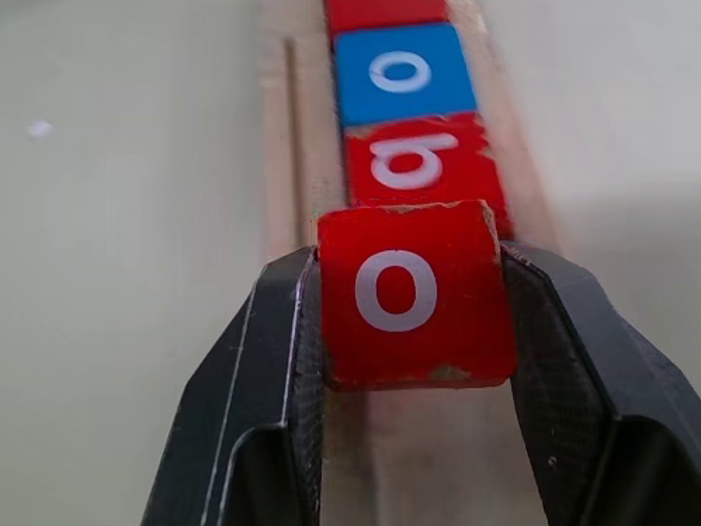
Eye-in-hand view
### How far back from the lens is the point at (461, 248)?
~9.4 cm

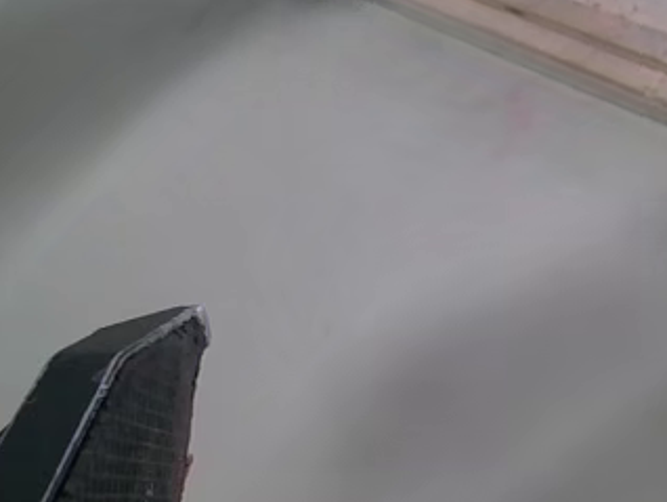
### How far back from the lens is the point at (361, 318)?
~16.8 cm

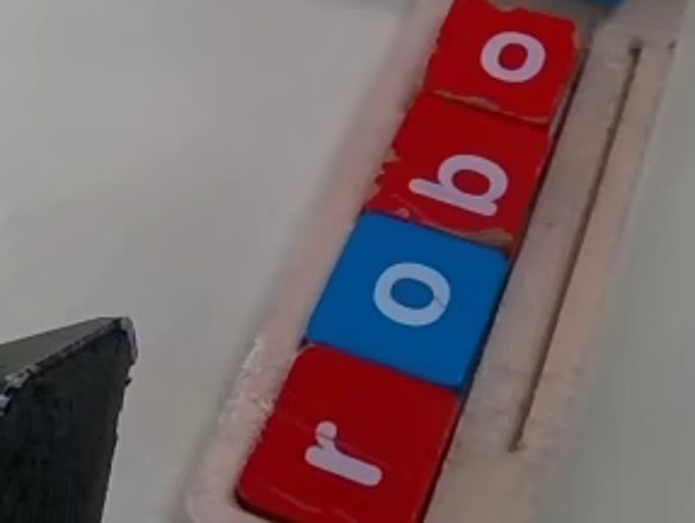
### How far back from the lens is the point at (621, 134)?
~20.8 cm

